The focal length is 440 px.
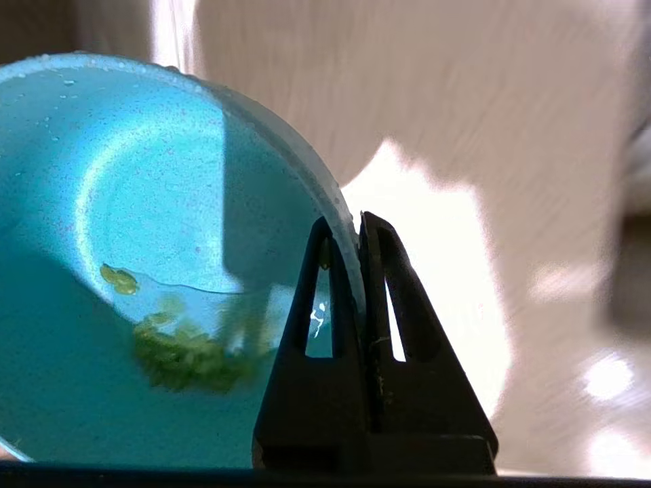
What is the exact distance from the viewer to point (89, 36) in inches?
9.09

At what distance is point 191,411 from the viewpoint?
0.489 feet

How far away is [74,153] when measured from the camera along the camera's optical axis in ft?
0.42

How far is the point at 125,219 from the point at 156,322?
0.125 feet

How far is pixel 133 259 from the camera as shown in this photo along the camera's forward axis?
0.15 metres

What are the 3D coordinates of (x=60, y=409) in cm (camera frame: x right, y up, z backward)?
(-8.5, -5.3, -13.6)

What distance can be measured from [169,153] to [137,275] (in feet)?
0.16

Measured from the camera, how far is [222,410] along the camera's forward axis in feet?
0.49

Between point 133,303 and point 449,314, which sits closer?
point 133,303

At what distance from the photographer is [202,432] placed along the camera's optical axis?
0.14 metres

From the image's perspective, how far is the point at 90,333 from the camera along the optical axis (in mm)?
149

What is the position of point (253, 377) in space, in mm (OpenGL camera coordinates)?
(-25, -47, -152)

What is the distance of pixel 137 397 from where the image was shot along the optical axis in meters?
0.15

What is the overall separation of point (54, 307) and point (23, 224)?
29 millimetres

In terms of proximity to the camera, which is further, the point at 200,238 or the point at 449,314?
the point at 449,314

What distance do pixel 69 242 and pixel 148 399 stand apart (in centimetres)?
6.0

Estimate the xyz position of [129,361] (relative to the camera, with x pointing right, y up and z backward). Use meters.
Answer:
(-0.069, -0.042, -0.152)

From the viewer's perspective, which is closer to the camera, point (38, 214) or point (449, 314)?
point (38, 214)

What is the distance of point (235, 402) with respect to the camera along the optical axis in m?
0.15

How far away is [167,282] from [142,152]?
0.154ft
